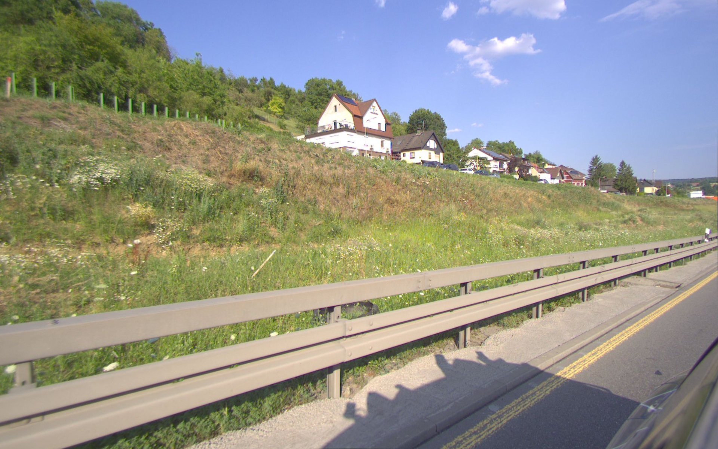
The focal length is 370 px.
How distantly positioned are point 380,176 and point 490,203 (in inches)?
539

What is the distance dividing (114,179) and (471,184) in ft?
90.1

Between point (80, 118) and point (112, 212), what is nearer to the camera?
point (112, 212)

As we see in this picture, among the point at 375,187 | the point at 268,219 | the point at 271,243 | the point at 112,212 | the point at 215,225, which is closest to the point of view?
the point at 112,212

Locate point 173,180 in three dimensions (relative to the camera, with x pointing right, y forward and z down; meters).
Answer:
(-5.28, 10.86, -1.12)

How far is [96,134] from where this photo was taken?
42.6ft

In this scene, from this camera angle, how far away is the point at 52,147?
10347mm

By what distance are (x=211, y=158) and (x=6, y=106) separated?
21.1ft

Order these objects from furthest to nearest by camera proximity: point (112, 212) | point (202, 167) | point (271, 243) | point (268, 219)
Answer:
1. point (202, 167)
2. point (268, 219)
3. point (271, 243)
4. point (112, 212)

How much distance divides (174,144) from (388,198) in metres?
10.8

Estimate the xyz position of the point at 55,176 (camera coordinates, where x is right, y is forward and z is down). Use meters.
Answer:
(-7.44, 9.24, -1.04)

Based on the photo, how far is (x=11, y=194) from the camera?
8.06m

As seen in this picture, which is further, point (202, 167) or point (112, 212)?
point (202, 167)

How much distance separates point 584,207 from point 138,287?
60307 mm

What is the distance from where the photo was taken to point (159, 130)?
14937mm

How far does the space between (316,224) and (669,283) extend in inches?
413

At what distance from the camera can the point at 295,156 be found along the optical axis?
19.8 metres

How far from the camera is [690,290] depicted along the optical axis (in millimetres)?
8099

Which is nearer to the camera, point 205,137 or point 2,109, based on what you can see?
point 2,109

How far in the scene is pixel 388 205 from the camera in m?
20.3

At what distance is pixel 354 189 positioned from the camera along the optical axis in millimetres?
19375

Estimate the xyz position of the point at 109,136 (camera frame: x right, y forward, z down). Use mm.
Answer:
(-8766, 13289, -2880)

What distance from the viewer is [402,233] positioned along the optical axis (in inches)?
608
